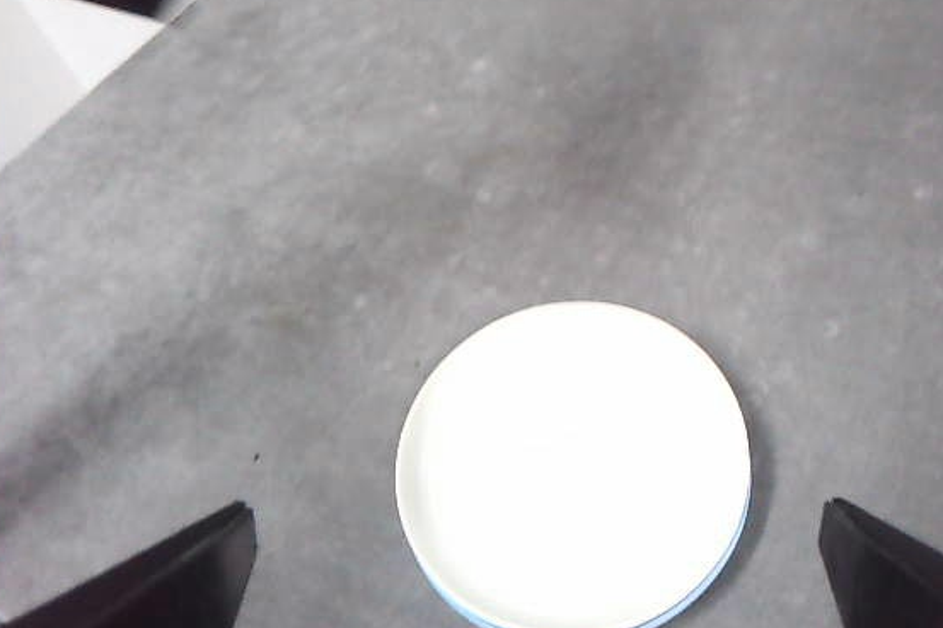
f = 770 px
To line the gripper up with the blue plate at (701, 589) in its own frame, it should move 84mm right and 192mm down.
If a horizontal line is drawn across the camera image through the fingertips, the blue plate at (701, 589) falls below it.
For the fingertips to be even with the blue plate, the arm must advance 221mm.
